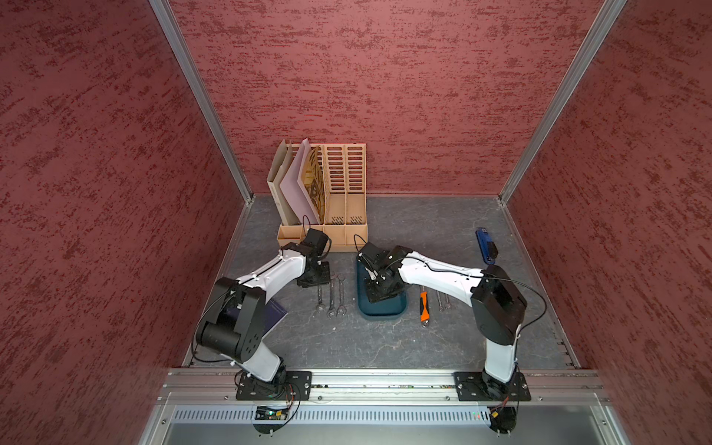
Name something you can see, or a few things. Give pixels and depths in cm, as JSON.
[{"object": "silver open end wrench", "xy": [342, 309], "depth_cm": 89.7}, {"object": "beige file folder", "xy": [287, 215], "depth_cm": 96.6}, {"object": "aluminium front rail frame", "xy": [339, 397], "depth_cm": 74.6}]
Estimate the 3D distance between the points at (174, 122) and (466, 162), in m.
1.04
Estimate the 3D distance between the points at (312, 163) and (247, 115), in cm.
28.2
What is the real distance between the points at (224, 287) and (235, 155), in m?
0.78
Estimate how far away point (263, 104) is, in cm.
93.3
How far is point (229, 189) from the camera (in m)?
1.11
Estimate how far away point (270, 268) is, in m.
0.56
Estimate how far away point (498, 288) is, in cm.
53.5
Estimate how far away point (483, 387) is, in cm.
73.5
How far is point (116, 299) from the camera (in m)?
0.61
